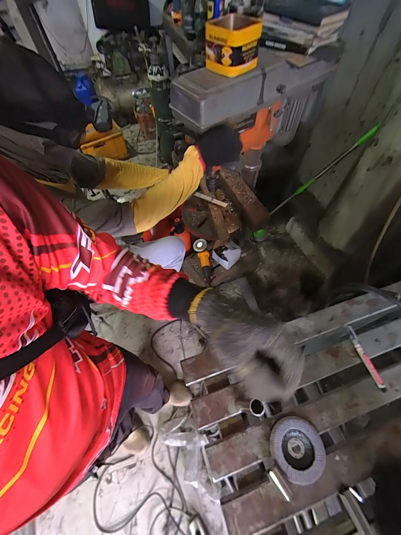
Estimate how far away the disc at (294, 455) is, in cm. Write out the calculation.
Opposite edges: (297, 416), (297, 485)
True size across the view ≈ 11.9 cm
Apparent size = 485 − 416 = 69 px
Focal length ≈ 220 px
Depth = focal length × true size ÷ apparent size = 220 × 11.9 ÷ 69 = 37.9 cm
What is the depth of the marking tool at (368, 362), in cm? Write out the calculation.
Opposite edges: (346, 327), (384, 390)
True size across the view ≈ 15.3 cm
Apparent size = √((384 − 346)² + (390 − 327)²) = 74 px
Depth = focal length × true size ÷ apparent size = 220 × 15.3 ÷ 74 = 45.5 cm
